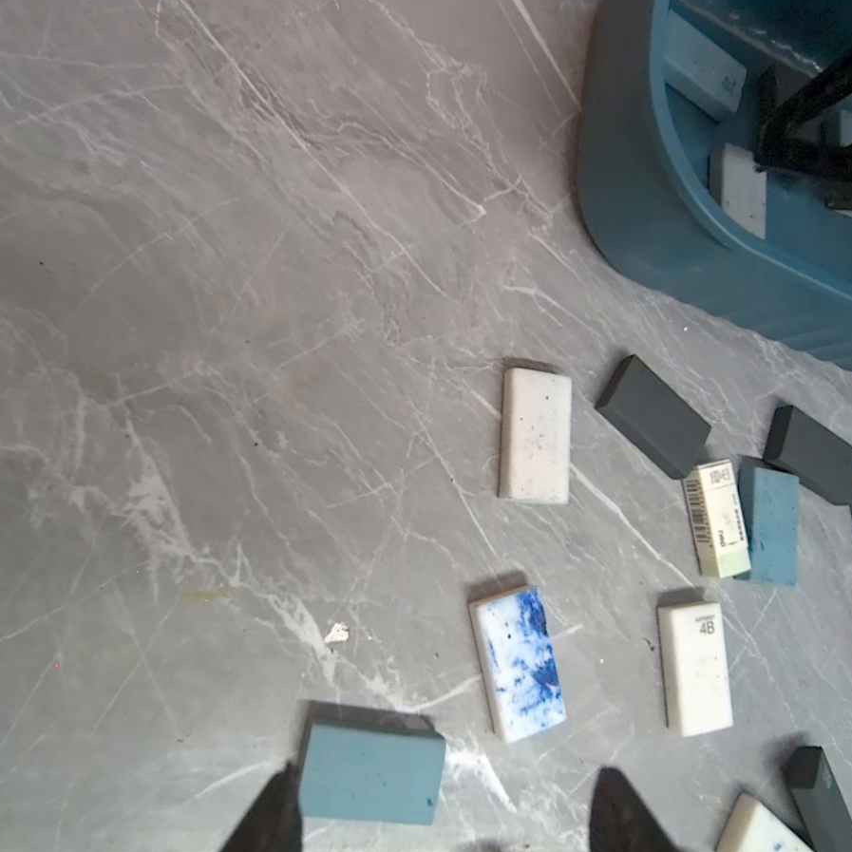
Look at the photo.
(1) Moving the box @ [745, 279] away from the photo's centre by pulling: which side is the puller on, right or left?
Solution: right
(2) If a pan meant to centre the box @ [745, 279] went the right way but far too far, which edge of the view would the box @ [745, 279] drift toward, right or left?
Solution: left
